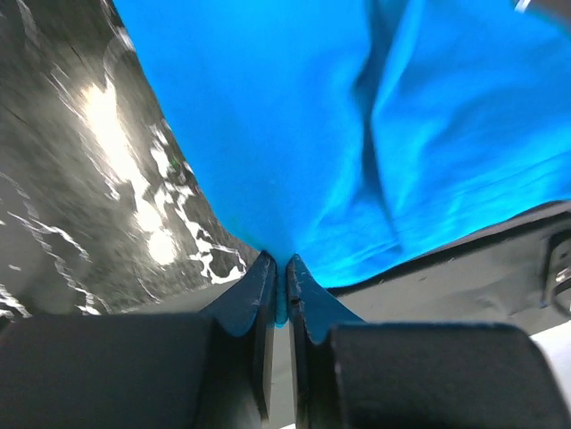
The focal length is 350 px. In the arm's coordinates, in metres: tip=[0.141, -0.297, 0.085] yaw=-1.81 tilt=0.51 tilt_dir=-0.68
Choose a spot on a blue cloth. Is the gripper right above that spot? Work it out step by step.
Blue cloth: pixel (304, 85)
Spot straight below the gripper: (256, 202)
Offset right in the picture ≈ 0.028 m
Offset up in the picture ≈ 0.068 m
Picture right, in the arm's axes = (cos(yaw), sin(yaw)) = (cos(-1.81), sin(-1.81)) = (-0.237, -0.972)
Picture up, in the arm's axes = (-sin(yaw), cos(yaw)) = (0.972, -0.237)
Move = offset right · picture right + offset up · picture up = 0.028 · (-0.237, -0.972) + 0.068 · (0.972, -0.237) = (0.059, -0.043) m
New position = tip + move = (0.141, -0.297) + (0.059, -0.043) = (0.200, -0.340) m
Length of the move = √(0.059² + (-0.043)²) = 0.073 m
Lined up (within 0.02 m)? 0.073 ≥ 0.02, so no
